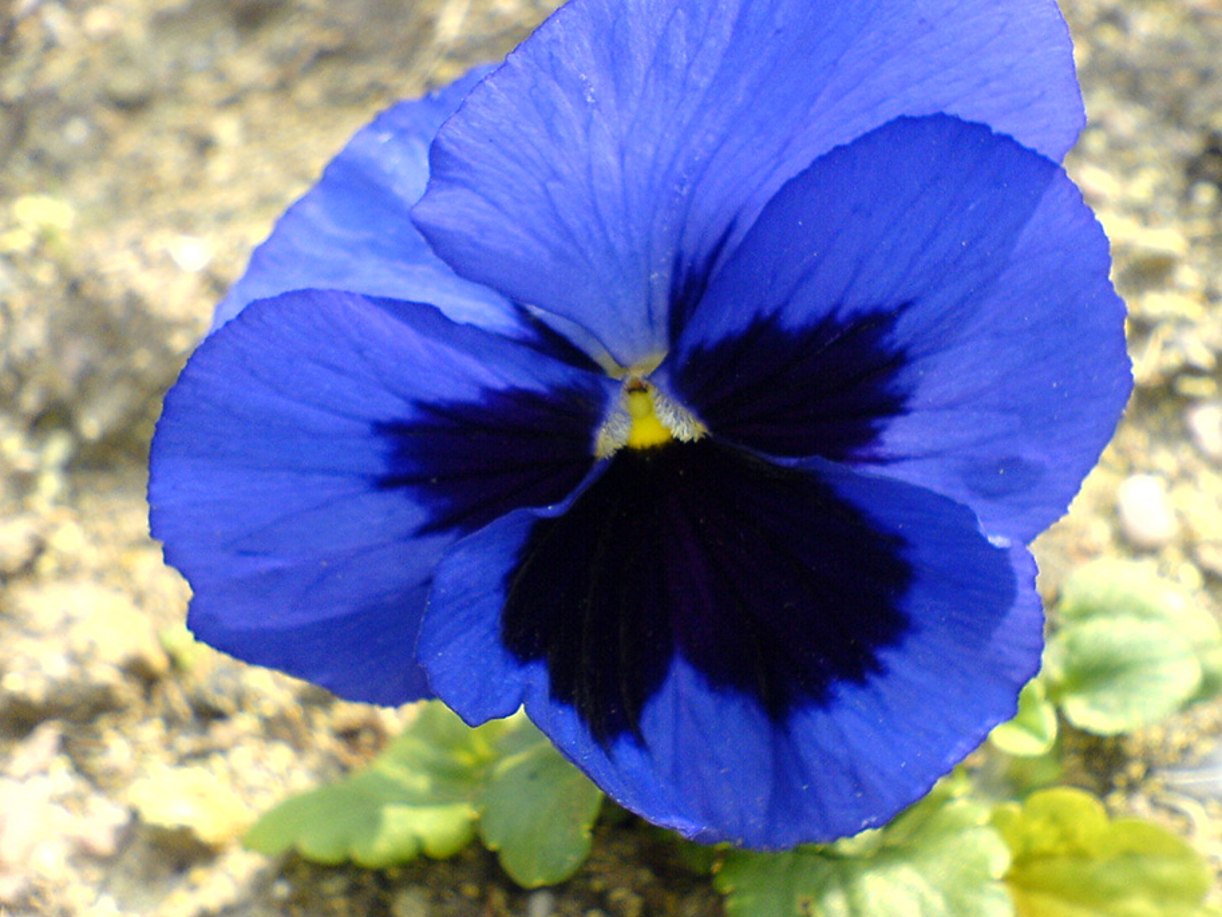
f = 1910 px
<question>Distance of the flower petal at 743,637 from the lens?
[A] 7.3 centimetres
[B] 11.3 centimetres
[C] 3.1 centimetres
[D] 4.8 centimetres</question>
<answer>B</answer>
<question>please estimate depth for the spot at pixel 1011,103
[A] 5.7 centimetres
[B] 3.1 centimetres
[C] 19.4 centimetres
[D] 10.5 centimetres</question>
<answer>D</answer>
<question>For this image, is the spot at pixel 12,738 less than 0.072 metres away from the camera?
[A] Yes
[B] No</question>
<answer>B</answer>
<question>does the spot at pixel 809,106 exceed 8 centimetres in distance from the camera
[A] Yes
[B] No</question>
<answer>A</answer>
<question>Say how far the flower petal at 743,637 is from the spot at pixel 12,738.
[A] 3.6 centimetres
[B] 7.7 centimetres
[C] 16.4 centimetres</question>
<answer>B</answer>
